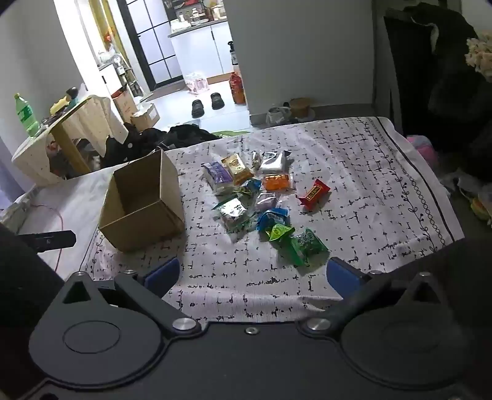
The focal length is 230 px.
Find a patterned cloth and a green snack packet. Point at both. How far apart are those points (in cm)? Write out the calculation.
Patterned cloth: at (386, 214), depth ≈ 35.3 cm
Green snack packet: at (304, 245), depth ≈ 34.5 cm
Offset across the image ≈ 16.1 cm
Depth offset = 35.3 - 34.5 = 0.8 cm
Distance = √(offset across the image² + depth offset²) = √(16.1² + 0.8²) = 16.1 cm
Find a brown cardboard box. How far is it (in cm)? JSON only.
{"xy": [125, 104], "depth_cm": 173.2}
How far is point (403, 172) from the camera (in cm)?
41.0
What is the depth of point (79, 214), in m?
0.591
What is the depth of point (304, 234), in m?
0.355
